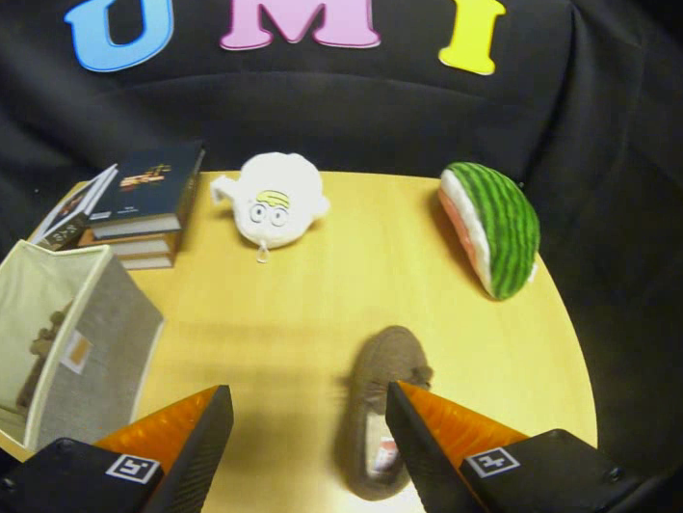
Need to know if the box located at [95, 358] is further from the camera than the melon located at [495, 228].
no
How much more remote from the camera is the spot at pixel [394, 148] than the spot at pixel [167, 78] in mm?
Looks like 246 millimeters.
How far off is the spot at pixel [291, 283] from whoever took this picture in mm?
It's about 478 millimeters away.
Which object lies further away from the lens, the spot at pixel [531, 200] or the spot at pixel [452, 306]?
Farther: the spot at pixel [531, 200]
